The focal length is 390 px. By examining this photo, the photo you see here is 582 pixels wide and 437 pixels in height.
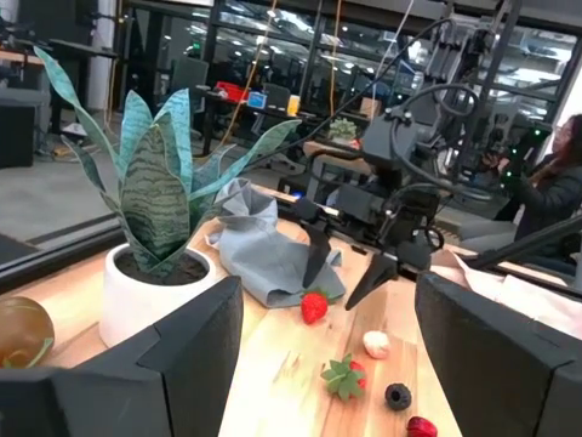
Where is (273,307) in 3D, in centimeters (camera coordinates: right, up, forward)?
(-2.1, -10.6, 46.8)

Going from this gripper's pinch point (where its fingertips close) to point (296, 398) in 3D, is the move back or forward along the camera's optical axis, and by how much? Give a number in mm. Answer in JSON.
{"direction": "forward", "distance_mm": 225}

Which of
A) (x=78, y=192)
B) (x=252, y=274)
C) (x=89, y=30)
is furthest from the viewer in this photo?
(x=89, y=30)

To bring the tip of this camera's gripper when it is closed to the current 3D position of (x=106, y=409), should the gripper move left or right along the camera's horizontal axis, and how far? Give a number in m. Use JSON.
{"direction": "left", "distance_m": 0.031}

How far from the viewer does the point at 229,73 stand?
4386mm

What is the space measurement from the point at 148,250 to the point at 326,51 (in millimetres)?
4295

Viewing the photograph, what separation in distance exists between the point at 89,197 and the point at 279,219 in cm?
257.6

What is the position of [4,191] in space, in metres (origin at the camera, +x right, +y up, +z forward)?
(-1.939, 0.183, 2.629)

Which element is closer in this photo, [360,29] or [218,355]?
[218,355]

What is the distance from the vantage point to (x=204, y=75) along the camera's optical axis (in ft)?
13.89

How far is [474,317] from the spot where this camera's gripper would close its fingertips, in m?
0.04

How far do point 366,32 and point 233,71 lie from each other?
1.49 meters

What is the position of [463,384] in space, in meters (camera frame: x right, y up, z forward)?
(0.036, -0.035, 0.081)

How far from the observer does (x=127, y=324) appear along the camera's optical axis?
33.5cm

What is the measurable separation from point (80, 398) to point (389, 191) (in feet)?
1.49

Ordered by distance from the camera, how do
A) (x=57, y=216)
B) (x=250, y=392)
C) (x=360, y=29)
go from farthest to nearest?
(x=360, y=29) → (x=57, y=216) → (x=250, y=392)

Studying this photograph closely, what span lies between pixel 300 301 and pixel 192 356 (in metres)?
0.43

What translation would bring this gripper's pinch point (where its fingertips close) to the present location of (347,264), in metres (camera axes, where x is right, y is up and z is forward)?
(0.082, -0.055, 0.535)

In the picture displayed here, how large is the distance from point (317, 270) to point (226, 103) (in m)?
3.69

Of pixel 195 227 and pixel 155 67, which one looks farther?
pixel 155 67

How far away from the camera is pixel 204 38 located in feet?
14.38

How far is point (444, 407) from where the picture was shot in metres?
0.37

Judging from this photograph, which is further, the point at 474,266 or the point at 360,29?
the point at 360,29

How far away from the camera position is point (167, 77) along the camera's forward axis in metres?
4.52

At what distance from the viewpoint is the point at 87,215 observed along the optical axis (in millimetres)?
2600

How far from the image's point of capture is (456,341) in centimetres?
8.4

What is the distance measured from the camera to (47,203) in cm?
261.9
